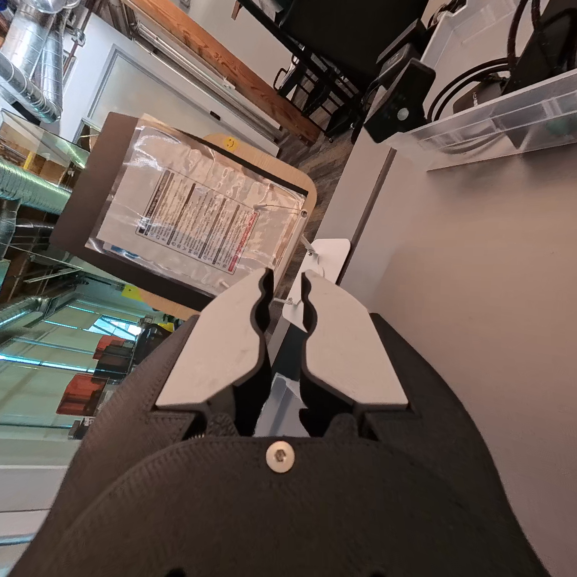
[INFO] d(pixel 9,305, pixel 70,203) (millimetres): 5400
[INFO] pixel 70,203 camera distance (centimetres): 47
